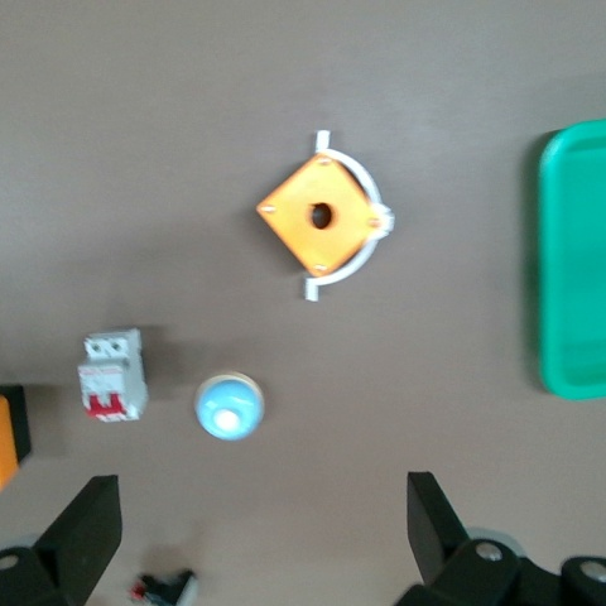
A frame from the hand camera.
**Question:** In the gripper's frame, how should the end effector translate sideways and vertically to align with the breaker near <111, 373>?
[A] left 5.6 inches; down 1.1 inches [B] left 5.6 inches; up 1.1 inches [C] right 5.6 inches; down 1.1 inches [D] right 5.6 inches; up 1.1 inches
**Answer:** A

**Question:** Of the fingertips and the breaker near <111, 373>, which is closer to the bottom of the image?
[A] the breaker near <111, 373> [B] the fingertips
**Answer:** B

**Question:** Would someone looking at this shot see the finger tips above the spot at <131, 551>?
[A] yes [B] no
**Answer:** A

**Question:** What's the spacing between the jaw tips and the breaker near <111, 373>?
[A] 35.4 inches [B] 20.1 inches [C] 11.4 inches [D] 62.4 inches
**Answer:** C

